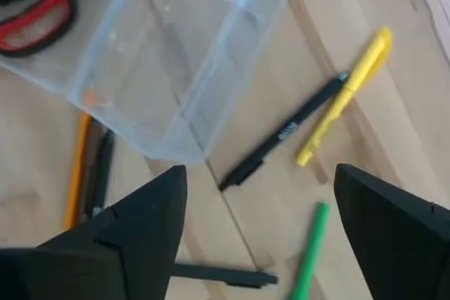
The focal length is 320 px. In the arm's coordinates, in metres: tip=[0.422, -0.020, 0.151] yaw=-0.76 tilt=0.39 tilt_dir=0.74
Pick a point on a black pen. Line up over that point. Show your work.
Black pen: pixel (245, 168)
Spot straight below the gripper: (244, 155)
Gap right in the image ~ 0.000 m
Gap up in the image ~ -0.011 m
Image right, in the arm's axes = (cos(yaw), sin(yaw)) = (cos(-0.76), sin(-0.76)) = (0.725, -0.689)
Image up, in the arm's axes = (-sin(yaw), cos(yaw)) = (0.689, 0.725)
Move = gap right * image right + gap up * image up = 0.000 * (0.725, -0.689) + (-0.011) * (0.689, 0.725) = (-0.008, -0.008) m
New position = tip + move = (0.422, -0.020) + (-0.008, -0.008) = (0.414, -0.028) m
Distance to move = sqrt((-0.008)**2 + (-0.008)**2) = 0.011 m
Already lined up (within 0.02 m)? 0.011 < 0.02, so yes
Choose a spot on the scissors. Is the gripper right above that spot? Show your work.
Scissors: pixel (18, 36)
Spot straight below the gripper: (244, 155)
Gap right in the image ~ -0.182 m
Gap up in the image ~ 0.096 m
Image right, in the arm's axes = (cos(yaw), sin(yaw)) = (cos(-0.76), sin(-0.76)) = (0.725, -0.689)
Image up, in the arm's axes = (-sin(yaw), cos(yaw)) = (0.689, 0.725)
Move = gap right * image right + gap up * image up = -0.182 * (0.725, -0.689) + 0.096 * (0.689, 0.725) = (-0.066, 0.195) m
New position = tip + move = (0.422, -0.020) + (-0.066, 0.195) = (0.356, 0.175) m
Distance to move = sqrt((-0.066)**2 + 0.195**2) = 0.206 m
Lined up (within 0.02 m)? 0.206 >= 0.02, so no
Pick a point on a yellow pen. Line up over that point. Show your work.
Yellow pen: pixel (377, 52)
Spot straight below the gripper: (244, 155)
Gap right in the image ~ 0.111 m
Gap up in the image ~ 0.088 m
Image right, in the arm's axes = (cos(yaw), sin(yaw)) = (cos(-0.76), sin(-0.76)) = (0.725, -0.689)
Image up, in the arm's axes = (-sin(yaw), cos(yaw)) = (0.689, 0.725)
Move = gap right * image right + gap up * image up = 0.111 * (0.725, -0.689) + 0.088 * (0.689, 0.725) = (0.141, -0.013) m
New position = tip + move = (0.422, -0.020) + (0.141, -0.013) = (0.563, -0.033) m
Distance to move = sqrt(0.141**2 + (-0.013)**2) = 0.142 m
Already lined up (within 0.02 m)? 0.142 >= 0.02, so no
